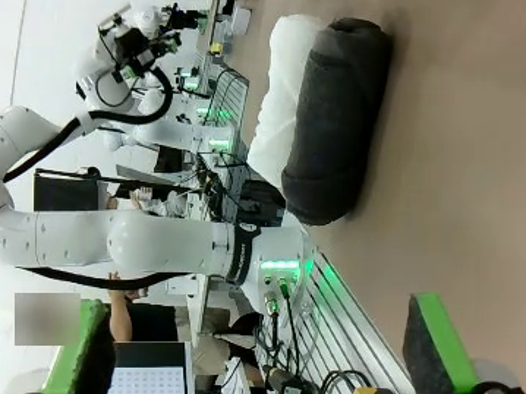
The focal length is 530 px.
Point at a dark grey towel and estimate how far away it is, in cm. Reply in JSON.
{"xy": [349, 57], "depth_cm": 48.6}
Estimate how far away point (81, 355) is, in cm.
11.4
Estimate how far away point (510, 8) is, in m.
0.335
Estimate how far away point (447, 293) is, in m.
0.369
